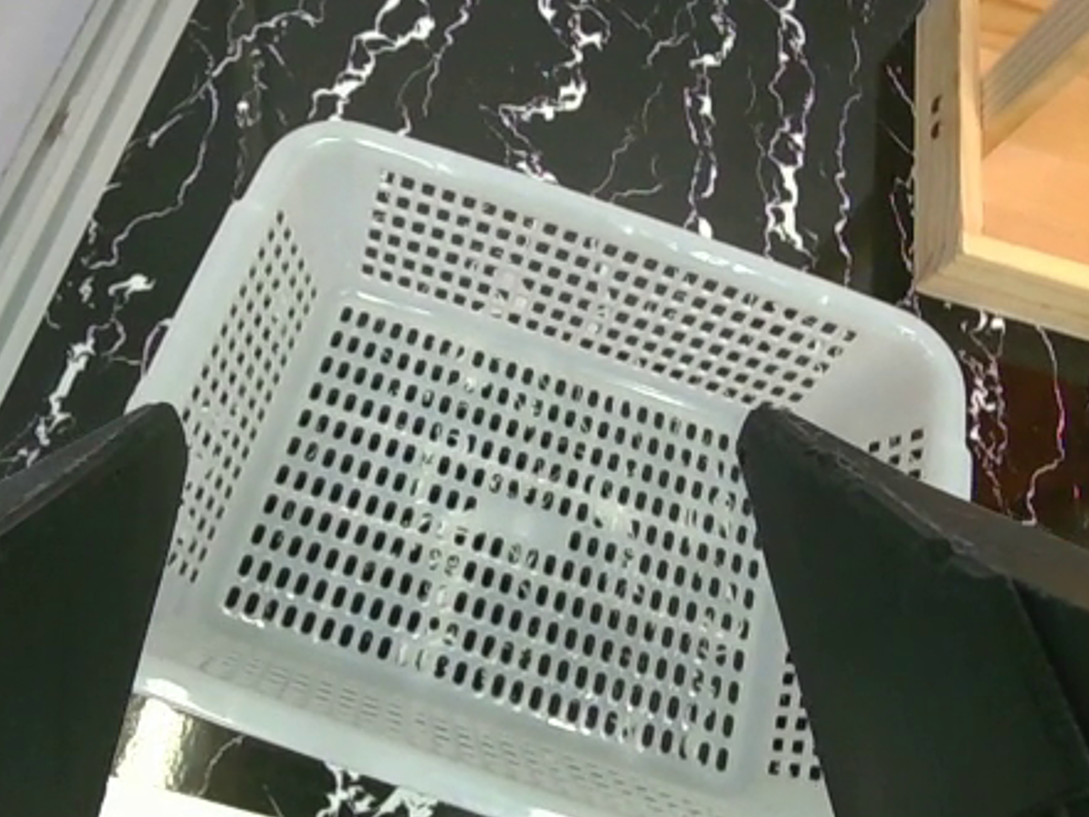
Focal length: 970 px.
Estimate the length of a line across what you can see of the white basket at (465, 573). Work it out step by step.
True span ≈ 26.4 cm
Edges: (440, 798), (628, 213)
Apparent span = √((628 - 440)² + (798 - 213)²) = 614 px
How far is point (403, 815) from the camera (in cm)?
43.4
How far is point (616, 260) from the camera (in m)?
0.473
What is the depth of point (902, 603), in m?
0.098
